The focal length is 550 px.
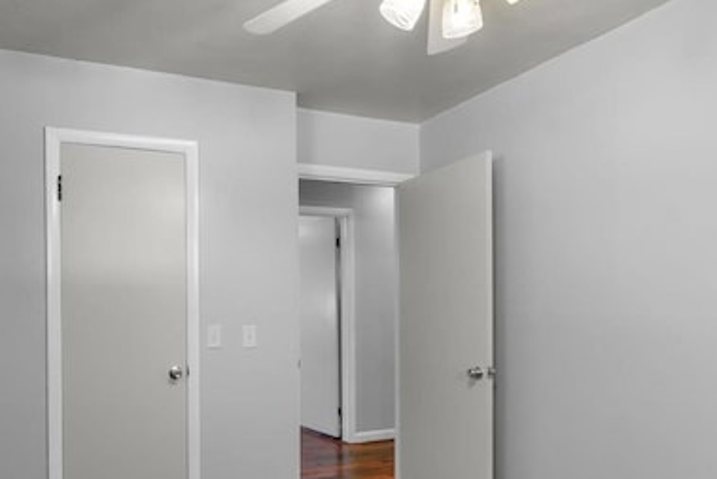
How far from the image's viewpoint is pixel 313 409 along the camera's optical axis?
5.14m

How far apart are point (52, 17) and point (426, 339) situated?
2.53m

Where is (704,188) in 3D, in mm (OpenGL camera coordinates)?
(1257, 173, -2290)

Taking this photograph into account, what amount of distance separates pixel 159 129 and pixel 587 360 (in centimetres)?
235

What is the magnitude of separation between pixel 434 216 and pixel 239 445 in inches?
67.5

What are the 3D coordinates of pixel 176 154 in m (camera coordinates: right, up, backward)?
(-0.96, 0.44, -2.80)

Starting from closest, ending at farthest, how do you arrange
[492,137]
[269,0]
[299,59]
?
[269,0]
[299,59]
[492,137]

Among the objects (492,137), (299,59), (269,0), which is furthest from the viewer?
(492,137)

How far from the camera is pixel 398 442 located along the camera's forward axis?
3.54m

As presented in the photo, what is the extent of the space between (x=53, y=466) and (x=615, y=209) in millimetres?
2809

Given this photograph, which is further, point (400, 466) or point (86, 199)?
point (400, 466)

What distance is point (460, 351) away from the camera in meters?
3.05

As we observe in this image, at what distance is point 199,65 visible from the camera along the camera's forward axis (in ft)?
8.96

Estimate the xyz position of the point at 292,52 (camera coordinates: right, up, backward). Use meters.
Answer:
(-0.33, 0.87, -2.63)

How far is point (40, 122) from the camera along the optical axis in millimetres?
2475

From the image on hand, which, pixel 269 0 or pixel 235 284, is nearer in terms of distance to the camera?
pixel 269 0

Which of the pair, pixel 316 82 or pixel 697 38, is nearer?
pixel 697 38

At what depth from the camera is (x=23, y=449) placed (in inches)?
89.1

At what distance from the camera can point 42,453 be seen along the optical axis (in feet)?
7.57

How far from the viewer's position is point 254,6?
2.23 meters

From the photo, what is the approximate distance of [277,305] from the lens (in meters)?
2.99

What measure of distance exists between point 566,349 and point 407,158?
1.64 meters

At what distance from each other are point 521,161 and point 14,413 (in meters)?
2.81
